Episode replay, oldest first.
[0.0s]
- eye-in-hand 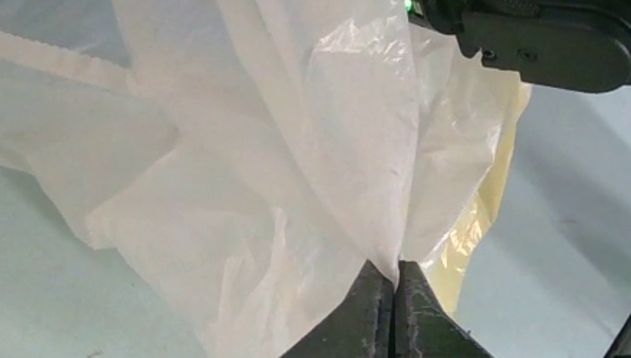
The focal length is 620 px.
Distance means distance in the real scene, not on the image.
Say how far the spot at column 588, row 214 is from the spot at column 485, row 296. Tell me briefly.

I'd say 0.107 meters.

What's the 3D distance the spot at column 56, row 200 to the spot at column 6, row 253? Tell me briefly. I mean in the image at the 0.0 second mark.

They're about 0.036 meters apart.

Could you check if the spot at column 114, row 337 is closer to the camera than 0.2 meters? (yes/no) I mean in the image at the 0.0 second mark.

No.

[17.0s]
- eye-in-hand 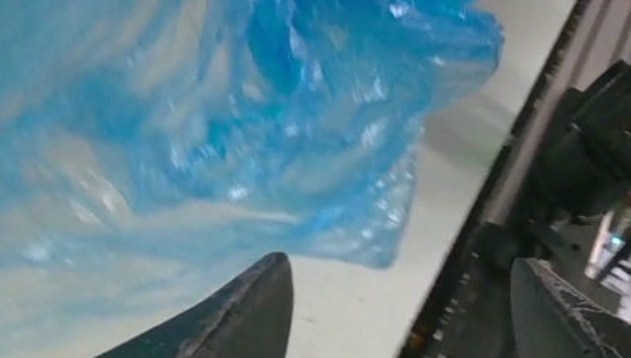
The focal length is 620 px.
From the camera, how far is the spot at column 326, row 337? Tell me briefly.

0.378 meters from the camera.

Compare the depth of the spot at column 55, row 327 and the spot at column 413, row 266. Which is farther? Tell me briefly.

The farther one is the spot at column 413, row 266.

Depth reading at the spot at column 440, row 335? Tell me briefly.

I'd say 0.392 meters.

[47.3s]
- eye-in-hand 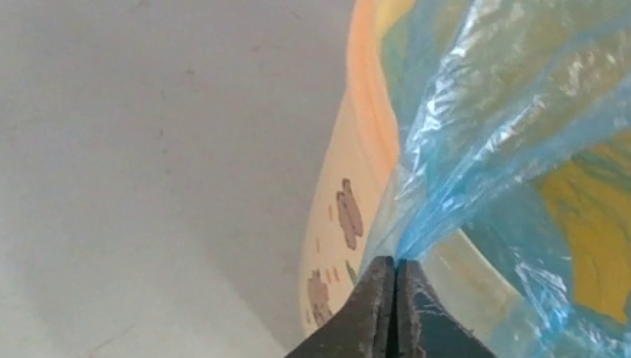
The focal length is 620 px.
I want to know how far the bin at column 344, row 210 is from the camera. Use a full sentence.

The camera is 0.236 meters from the bin at column 344, row 210.

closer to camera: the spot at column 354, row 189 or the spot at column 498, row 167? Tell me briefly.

Closer: the spot at column 498, row 167

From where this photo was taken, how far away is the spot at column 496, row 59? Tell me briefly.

0.179 meters from the camera.

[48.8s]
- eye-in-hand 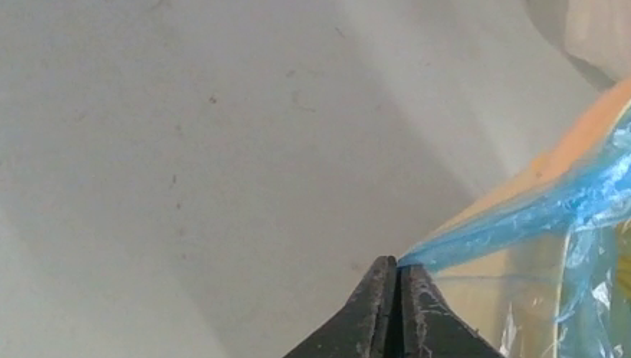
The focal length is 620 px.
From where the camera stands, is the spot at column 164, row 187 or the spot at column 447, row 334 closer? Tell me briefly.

I'd say the spot at column 447, row 334.

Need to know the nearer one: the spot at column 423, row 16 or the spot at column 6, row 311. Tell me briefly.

The spot at column 6, row 311 is nearer.

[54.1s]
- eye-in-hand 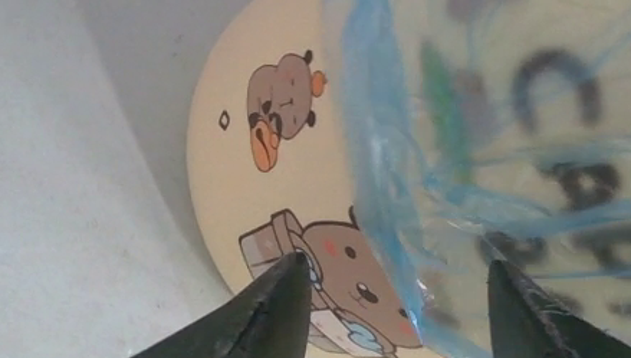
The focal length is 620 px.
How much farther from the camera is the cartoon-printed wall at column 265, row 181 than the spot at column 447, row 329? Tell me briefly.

It's 0.050 meters deeper.

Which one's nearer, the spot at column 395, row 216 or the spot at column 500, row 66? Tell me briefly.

The spot at column 500, row 66 sits closer.

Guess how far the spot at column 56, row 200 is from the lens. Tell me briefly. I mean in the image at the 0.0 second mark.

Roughly 0.355 meters.

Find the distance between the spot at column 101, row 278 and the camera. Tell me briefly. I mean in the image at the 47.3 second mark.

Roughly 0.388 meters from the viewpoint.

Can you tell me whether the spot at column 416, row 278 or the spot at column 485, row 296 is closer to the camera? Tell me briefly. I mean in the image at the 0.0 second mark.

The spot at column 416, row 278.

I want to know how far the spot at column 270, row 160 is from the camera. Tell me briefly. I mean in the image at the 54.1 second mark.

Its depth is about 0.220 meters.

